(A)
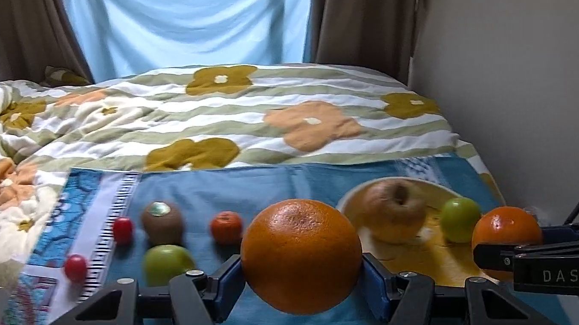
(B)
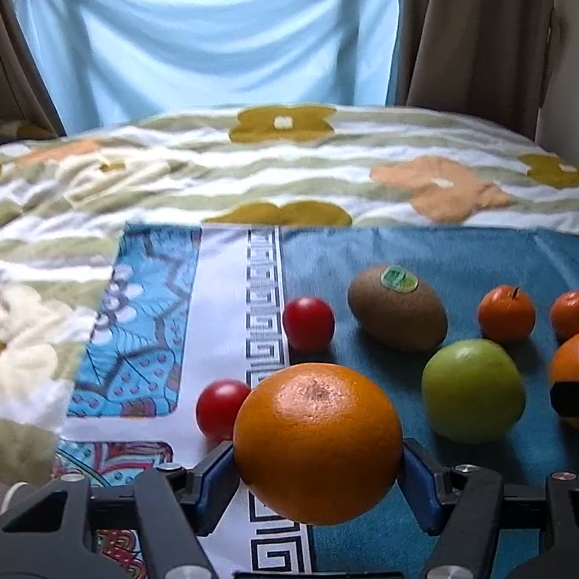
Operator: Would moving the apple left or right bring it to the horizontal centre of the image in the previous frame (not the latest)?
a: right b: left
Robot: a
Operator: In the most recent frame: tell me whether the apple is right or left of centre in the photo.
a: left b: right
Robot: b
